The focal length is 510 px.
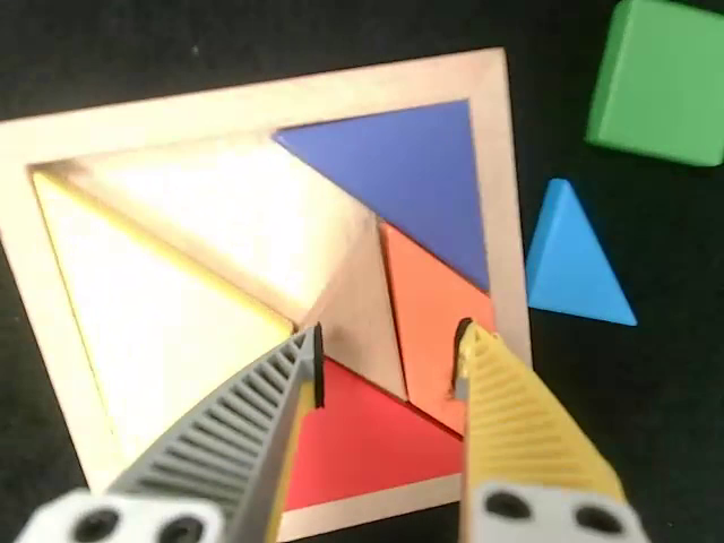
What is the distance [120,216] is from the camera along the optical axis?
0.127 m

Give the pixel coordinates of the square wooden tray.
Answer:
(503, 204)

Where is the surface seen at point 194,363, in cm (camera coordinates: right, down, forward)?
(-4.1, 2.6, 13.5)

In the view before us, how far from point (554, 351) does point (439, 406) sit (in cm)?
3.8

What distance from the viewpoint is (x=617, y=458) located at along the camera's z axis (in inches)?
6.32

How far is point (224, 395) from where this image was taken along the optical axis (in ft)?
0.329

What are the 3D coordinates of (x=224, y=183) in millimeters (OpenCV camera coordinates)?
(-31, -20, 129)

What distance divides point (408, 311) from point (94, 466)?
93 mm

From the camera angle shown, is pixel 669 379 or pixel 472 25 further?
pixel 669 379

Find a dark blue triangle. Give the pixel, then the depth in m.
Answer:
(413, 170), 0.131 m

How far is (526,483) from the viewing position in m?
0.080

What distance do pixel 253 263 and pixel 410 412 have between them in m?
0.060

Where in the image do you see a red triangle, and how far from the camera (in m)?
(362, 442), 0.144 m

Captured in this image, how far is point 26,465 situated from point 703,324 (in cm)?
19.6

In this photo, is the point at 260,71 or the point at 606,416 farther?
the point at 606,416

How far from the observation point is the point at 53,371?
13.1 centimetres

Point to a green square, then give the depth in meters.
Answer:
(668, 79), 0.127 meters

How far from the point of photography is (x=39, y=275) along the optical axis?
0.415ft

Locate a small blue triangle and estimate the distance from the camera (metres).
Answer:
(566, 260), 0.140 metres

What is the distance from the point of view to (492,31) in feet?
0.425

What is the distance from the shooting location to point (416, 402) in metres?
0.144

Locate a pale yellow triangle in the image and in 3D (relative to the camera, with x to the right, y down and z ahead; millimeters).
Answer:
(148, 328), at (-51, 16, 131)
